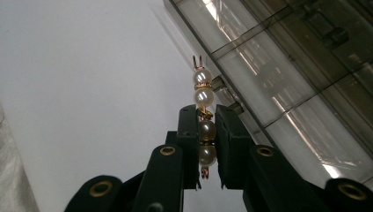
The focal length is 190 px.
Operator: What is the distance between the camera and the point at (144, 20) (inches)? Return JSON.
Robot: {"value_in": 7.5}
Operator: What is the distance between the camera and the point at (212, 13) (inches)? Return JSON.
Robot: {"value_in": 7.3}
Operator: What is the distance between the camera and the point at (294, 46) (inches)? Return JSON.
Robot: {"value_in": 6.3}
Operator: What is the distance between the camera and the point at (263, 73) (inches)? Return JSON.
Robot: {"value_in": 6.6}
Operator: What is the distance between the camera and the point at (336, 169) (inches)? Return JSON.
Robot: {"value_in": 5.8}
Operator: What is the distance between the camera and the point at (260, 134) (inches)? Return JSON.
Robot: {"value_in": 6.1}
